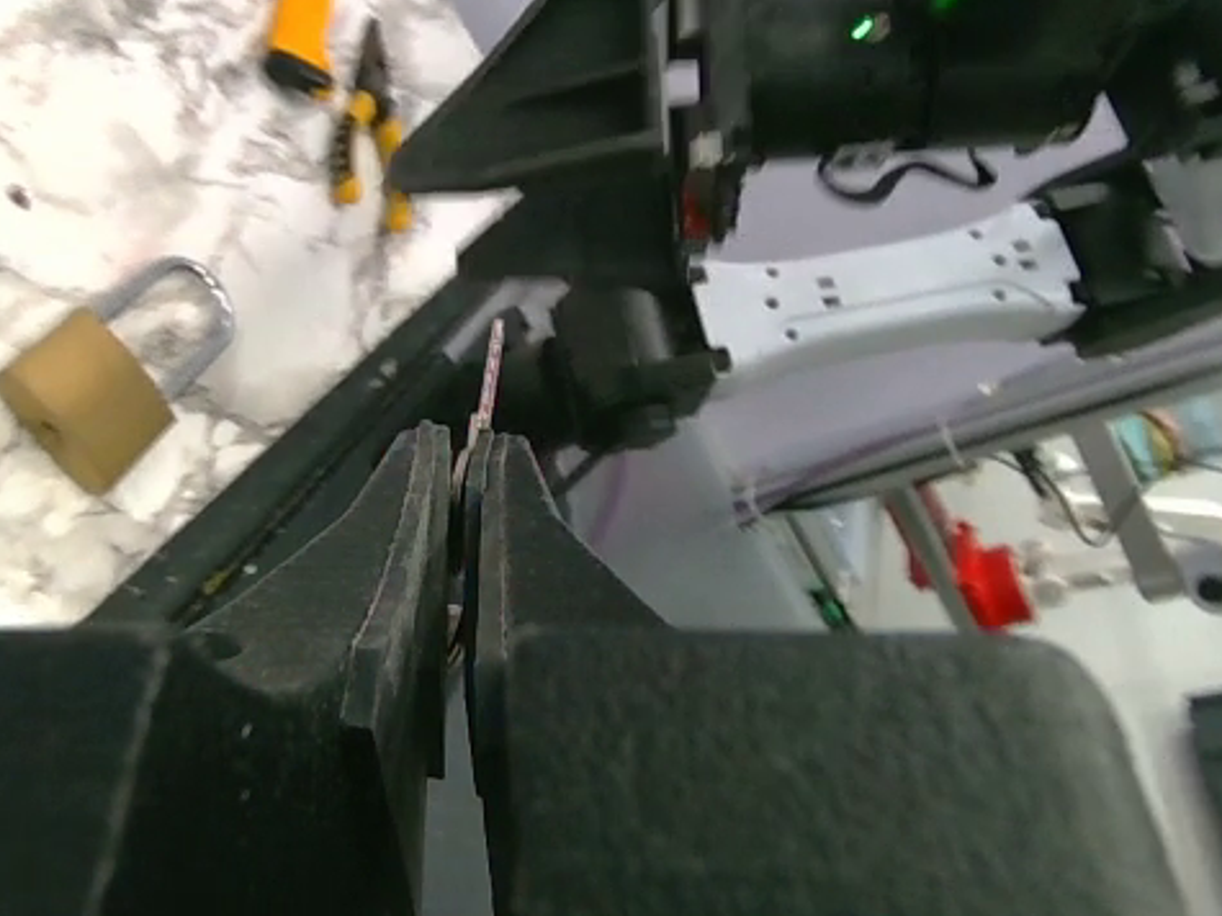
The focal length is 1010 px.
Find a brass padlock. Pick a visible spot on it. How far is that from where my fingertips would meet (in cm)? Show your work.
Where the fingertips would meet: at (467, 457), depth ≈ 14.9 cm
Brass padlock: at (78, 392), depth ≈ 35.6 cm
Forward = object depth - fingertip depth = 35.6 - 14.9 = 20.7 cm
Right of the fingertips ≈ -14.7 cm
Down from the fingertips ≈ 0.4 cm
Straight-line distance = √(forward² + right² + down²) = √(20.7² + (-14.7)² + 0.4²) = 25.4 cm
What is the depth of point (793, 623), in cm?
87.8
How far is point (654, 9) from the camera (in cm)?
26.5
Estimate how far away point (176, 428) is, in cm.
40.8
